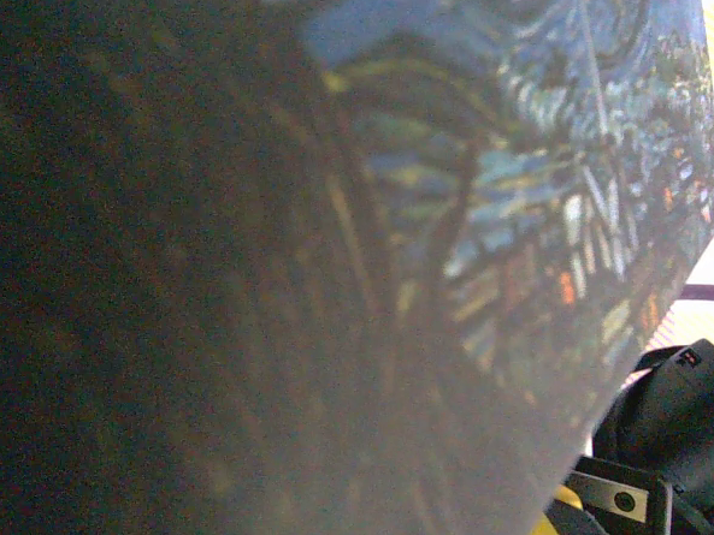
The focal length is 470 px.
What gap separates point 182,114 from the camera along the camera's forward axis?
0.034 metres

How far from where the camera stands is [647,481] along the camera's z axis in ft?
0.491

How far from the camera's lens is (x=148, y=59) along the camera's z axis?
0.107 ft

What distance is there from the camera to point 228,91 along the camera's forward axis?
3.5cm

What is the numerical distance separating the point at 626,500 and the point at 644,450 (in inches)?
2.54

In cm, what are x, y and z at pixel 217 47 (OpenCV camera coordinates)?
(-1.0, -1.6, 3.5)

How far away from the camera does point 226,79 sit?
0.035m

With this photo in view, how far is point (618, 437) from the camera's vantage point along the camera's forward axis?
20.9 centimetres

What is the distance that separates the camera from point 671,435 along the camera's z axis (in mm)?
201

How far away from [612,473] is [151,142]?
0.568 feet

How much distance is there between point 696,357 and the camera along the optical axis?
0.207 m

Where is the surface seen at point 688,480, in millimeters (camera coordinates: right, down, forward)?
(135, 87, 195)

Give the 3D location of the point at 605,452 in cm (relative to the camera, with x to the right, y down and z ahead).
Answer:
(11.0, 8.2, 21.1)

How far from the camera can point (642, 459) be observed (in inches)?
7.97
